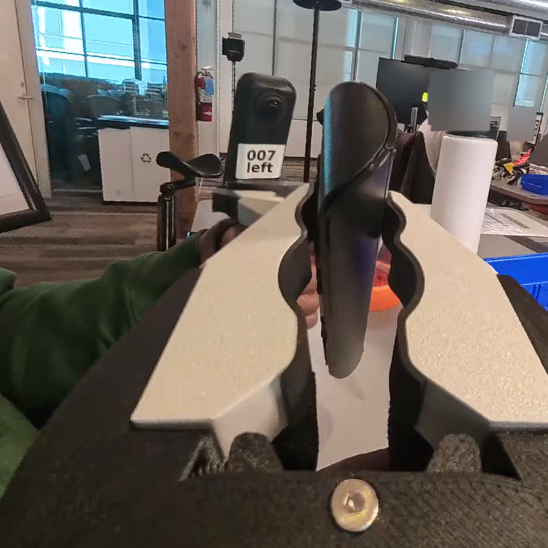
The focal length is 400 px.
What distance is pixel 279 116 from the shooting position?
310 mm

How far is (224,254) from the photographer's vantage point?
0.341 feet

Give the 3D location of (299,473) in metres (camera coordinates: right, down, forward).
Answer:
(0.004, 0.026, 0.057)

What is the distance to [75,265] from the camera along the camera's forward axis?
9.011ft

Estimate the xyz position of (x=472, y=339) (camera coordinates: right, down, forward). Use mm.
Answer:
(39, 12, 73)

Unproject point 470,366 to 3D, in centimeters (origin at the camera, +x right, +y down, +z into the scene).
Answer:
(3.6, 1.6, 6.9)

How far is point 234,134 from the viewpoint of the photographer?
31.4 cm

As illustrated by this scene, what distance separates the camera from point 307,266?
11.1cm

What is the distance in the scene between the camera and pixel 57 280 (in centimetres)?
256.8

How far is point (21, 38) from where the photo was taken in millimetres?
3691

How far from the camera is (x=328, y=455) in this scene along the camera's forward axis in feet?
0.875

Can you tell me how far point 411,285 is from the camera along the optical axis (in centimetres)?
9.4
